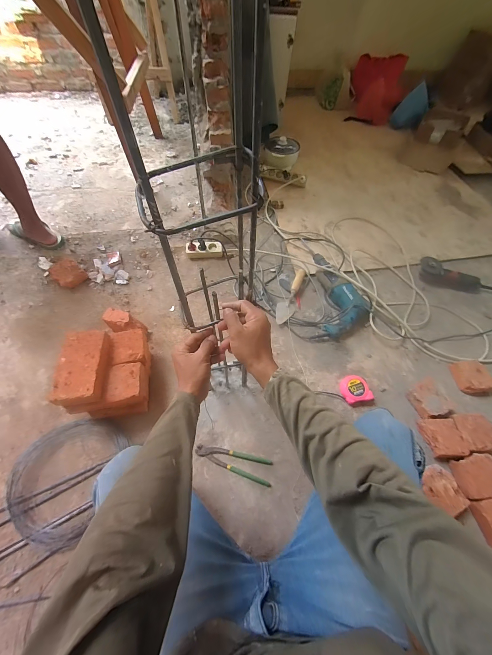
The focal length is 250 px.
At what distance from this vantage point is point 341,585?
0.39 meters

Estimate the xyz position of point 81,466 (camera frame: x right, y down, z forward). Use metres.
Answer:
(-0.458, 0.387, 0.706)

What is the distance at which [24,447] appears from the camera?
720 mm

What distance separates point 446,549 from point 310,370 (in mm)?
643

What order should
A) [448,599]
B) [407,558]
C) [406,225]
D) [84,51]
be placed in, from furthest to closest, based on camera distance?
[406,225], [84,51], [407,558], [448,599]

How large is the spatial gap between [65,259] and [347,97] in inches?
80.88

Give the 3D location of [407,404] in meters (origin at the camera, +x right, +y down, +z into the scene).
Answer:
(0.524, 0.250, 0.823)

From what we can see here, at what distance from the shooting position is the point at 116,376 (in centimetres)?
69.7

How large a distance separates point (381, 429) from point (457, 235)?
4.033 feet

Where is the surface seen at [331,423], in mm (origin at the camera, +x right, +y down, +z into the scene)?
(117, 131, 348)

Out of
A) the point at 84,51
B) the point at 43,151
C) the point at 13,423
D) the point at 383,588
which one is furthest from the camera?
the point at 43,151

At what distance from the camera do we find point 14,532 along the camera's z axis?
0.62 metres

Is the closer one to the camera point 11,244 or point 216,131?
point 216,131

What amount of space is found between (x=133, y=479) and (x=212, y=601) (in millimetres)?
251

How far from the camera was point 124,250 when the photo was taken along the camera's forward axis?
1110 millimetres

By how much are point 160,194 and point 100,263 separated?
1.611 feet

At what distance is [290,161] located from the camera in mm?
1402

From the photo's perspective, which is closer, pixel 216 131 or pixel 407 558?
pixel 407 558

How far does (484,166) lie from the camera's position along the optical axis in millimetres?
1517

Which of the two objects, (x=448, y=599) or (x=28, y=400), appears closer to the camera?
(x=448, y=599)

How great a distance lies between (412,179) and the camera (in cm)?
143.1

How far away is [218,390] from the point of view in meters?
0.83

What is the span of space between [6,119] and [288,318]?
2.28m
